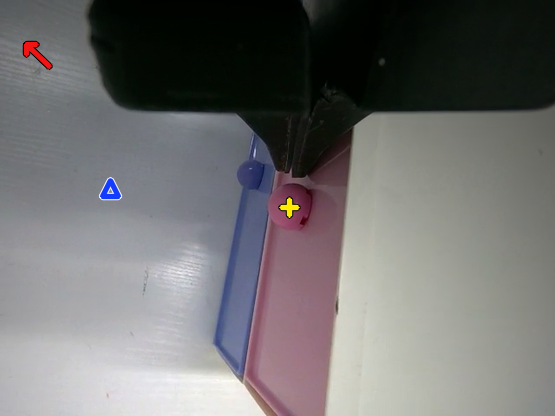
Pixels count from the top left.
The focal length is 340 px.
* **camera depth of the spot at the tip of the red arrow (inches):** 8.9
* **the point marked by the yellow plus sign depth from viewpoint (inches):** 5.3
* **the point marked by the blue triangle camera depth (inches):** 9.0
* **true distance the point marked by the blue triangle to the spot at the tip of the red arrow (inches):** 4.4
